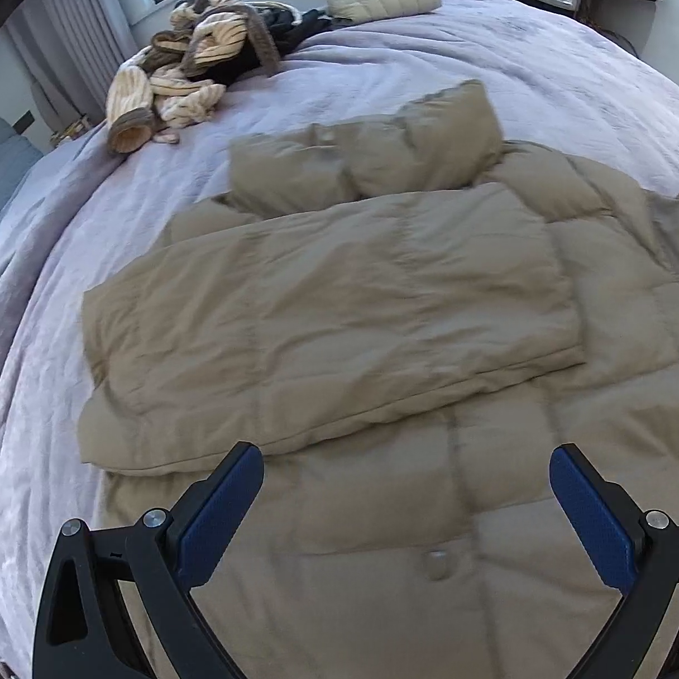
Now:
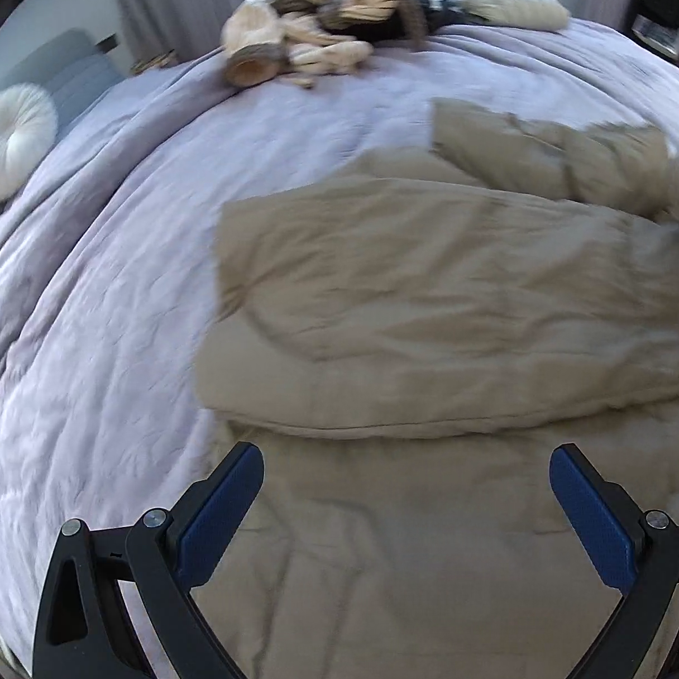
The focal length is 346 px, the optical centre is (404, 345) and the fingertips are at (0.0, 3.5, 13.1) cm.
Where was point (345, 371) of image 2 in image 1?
[152, 420]
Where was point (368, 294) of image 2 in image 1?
[159, 355]
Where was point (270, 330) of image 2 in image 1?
[114, 395]
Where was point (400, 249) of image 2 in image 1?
[176, 310]
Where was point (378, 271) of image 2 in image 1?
[163, 333]
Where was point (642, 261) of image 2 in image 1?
[418, 245]
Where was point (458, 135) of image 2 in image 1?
[237, 175]
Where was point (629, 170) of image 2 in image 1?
[421, 142]
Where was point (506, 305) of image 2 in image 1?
[252, 340]
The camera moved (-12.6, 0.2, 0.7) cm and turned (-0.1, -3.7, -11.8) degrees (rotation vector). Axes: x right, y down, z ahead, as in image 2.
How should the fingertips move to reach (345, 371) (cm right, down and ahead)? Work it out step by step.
In image 1: (152, 420)
Lens distortion: too large to triangulate
Estimated depth ~ 18.1 cm
Right of the camera = (x - centre x) * depth / focal length = (345 - 404) * 18.1 / 346 = -3.1 cm
Down from the camera = (y - centre y) * depth / focal length = (371 - 345) * 18.1 / 346 = 1.4 cm
From the fingertips = (right, down, depth) - fingertips = (-3.1, 1.4, 18.1) - (0.0, 3.5, 13.1) = (-3.1, -2.1, 5.0) cm
Between the fingers? no
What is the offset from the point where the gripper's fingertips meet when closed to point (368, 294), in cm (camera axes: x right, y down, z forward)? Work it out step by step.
In image 1: (159, 355)
Lens distortion: too large to triangulate
Estimated depth ~ 19.0 cm
Right of the camera = (x - centre x) * depth / focal length = (368 - 404) * 19.0 / 346 = -2.0 cm
Down from the camera = (y - centre y) * depth / focal length = (294 - 345) * 19.0 / 346 = -2.8 cm
From the fingertips = (right, down, depth) - fingertips = (-2.0, -2.8, 19.0) - (0.0, 3.5, 13.1) = (-2.0, -6.3, 5.9) cm
Between the fingers? no
